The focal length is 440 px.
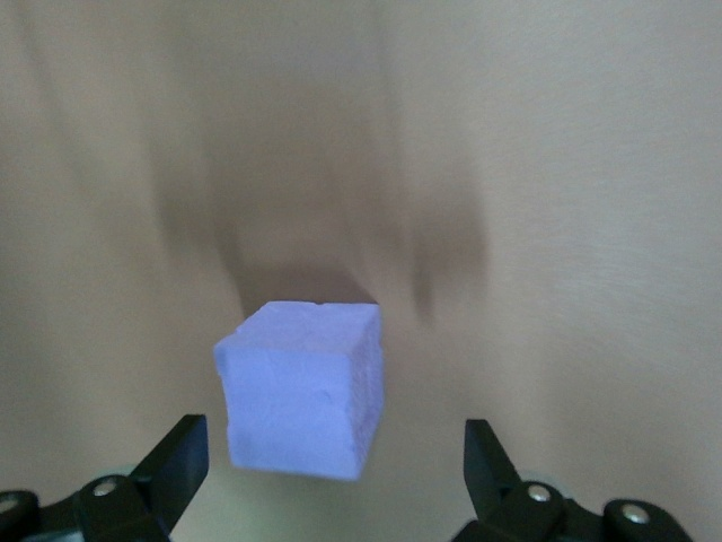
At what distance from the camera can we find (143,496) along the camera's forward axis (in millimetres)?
112

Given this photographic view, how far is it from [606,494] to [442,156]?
0.613 feet

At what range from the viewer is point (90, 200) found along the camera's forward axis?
0.794 ft

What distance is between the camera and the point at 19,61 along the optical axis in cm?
22.9

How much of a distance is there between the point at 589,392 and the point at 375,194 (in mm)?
139

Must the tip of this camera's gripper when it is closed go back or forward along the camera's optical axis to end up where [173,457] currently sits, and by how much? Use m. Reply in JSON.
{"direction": "back", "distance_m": 0.041}

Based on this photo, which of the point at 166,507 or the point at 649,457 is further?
the point at 649,457

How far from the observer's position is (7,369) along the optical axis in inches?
11.56

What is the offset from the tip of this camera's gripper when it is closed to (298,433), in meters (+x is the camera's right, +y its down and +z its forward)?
(-0.017, 0.003, 0.018)

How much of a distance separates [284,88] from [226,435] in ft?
0.655

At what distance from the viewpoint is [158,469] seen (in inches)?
4.57

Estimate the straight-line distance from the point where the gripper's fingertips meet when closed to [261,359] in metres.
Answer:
0.044

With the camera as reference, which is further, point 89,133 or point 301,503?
point 301,503

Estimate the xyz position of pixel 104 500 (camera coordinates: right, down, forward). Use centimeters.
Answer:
(-6.0, 5.2, 9.9)

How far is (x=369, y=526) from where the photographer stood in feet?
0.854

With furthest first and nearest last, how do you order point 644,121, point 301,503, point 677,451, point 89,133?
point 301,503
point 89,133
point 677,451
point 644,121

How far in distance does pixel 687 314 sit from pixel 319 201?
0.564 ft

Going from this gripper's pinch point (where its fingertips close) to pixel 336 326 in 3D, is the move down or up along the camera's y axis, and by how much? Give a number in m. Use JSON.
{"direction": "up", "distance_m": 0.040}

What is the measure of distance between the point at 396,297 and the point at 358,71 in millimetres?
105

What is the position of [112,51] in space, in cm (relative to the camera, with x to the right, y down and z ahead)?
(-12.6, -11.2, 21.6)

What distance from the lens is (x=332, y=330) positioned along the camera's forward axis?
0.190 metres

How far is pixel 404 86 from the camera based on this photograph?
19.0 centimetres

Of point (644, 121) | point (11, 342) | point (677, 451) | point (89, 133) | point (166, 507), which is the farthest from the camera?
point (11, 342)

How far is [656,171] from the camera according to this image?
0.578 feet

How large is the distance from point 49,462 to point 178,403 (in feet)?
0.431

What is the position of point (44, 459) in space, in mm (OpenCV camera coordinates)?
(-229, 131, 310)
